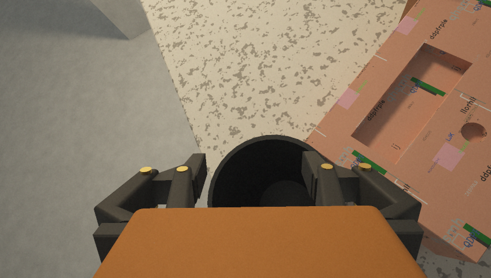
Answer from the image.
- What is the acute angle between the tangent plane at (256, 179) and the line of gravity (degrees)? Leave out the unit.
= 8
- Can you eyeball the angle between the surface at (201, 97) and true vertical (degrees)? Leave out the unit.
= 90
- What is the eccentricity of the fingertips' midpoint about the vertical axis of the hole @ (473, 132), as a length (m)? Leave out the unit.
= 0.13
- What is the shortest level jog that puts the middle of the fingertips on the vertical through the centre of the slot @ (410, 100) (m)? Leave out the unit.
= 0.11
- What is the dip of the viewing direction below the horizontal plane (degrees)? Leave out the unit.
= 67
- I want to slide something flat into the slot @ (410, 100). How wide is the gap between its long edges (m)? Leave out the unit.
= 0.03
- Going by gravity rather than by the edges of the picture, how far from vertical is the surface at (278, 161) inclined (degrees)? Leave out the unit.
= 8
